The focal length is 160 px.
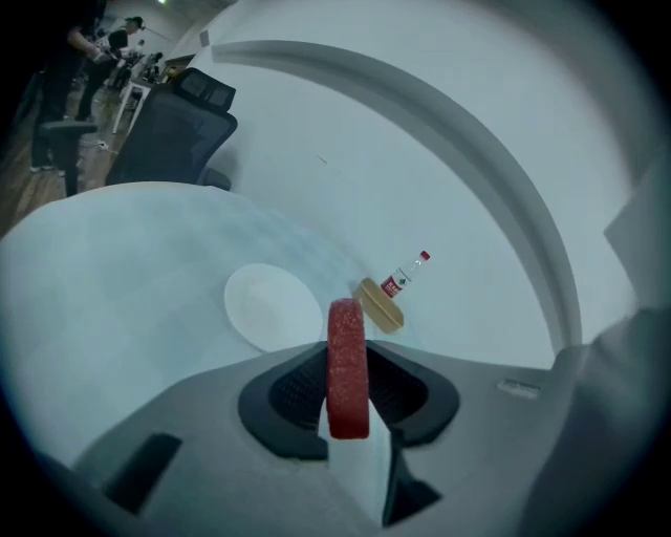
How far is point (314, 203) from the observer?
71.0 cm

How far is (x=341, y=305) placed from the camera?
107mm

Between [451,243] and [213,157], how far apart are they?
60.69 inches

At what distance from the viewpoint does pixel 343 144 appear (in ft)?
2.035

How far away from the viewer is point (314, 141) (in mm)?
647

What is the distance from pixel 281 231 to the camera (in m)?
0.414

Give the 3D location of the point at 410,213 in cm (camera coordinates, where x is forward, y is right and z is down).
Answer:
(61.5, 30.3, -22.4)

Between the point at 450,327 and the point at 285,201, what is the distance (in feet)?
3.360

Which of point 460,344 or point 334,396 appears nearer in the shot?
point 334,396

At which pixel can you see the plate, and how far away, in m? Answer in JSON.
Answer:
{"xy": [272, 304], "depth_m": 0.215}

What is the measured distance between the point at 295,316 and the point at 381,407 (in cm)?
17.5

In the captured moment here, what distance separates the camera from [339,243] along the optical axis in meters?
0.716

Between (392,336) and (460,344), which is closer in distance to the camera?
(392,336)

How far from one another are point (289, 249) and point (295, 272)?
8.2 centimetres

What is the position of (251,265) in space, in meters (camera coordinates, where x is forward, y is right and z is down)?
(0.241, -0.143, -0.001)

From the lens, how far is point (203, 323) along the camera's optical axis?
0.133 m

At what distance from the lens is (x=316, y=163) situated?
2.193ft
